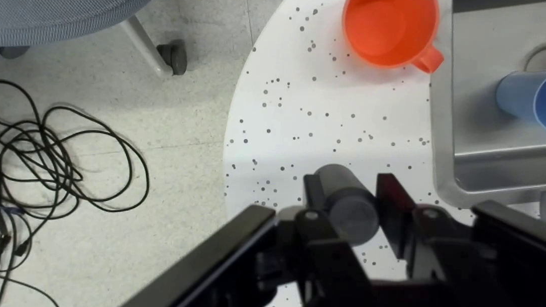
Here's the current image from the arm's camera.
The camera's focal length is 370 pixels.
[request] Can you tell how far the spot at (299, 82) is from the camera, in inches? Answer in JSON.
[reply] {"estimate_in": 10.4}
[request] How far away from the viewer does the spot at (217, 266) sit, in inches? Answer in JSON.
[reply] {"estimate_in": 3.9}
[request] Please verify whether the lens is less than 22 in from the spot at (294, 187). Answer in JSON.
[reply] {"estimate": true}
